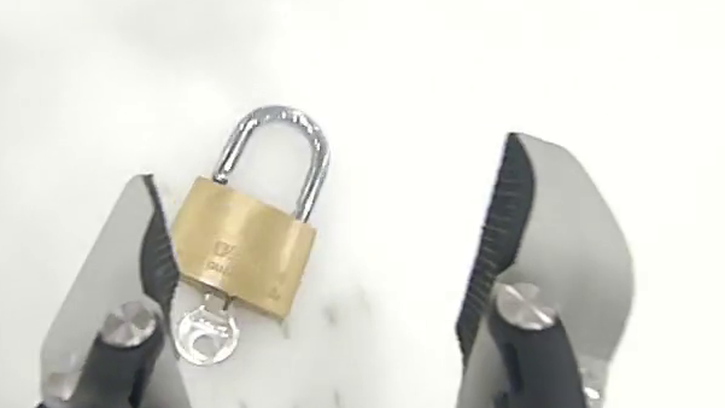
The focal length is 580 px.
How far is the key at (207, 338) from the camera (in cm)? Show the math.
Actual size ≈ 1.9 cm
Opposite edges: (193, 311), (219, 362)
Size in the image = √((219 − 193)² + (362 − 311)²) = 57 px
Depth = focal length × actual size ÷ size in the image = 580 × 1.9 ÷ 57 = 19.3 cm
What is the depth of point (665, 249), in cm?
24.2
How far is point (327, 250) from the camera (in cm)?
21.0
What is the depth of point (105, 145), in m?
0.21
